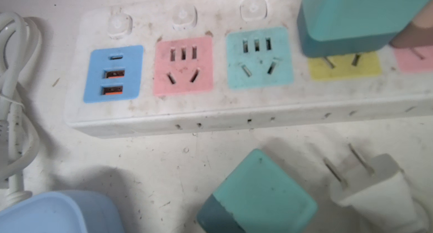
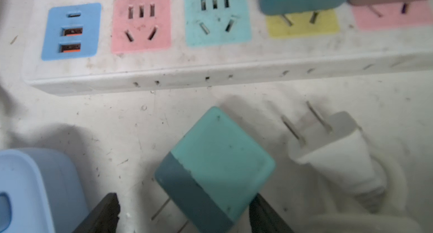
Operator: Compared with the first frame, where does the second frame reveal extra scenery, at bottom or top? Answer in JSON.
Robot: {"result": "bottom"}
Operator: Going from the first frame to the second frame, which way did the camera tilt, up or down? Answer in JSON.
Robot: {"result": "down"}
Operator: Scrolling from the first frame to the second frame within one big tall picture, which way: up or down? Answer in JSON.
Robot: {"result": "down"}
